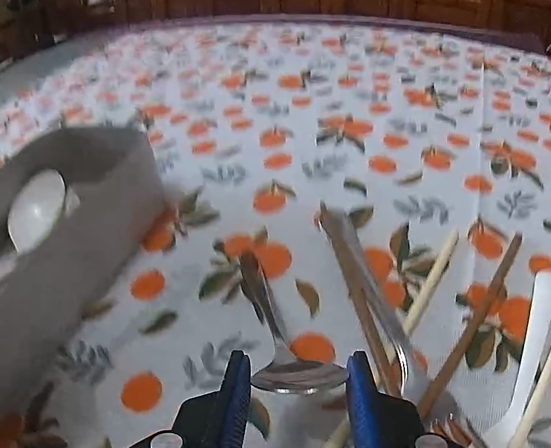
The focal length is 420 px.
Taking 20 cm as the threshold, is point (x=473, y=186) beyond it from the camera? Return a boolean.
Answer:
true
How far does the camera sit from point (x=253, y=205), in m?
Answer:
0.268 m
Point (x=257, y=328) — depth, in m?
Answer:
0.193 m
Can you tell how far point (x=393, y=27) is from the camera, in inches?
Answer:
40.6 in
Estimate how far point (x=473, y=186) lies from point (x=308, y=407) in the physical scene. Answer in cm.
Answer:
19.0 cm
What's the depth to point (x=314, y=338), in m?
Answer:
0.186 m
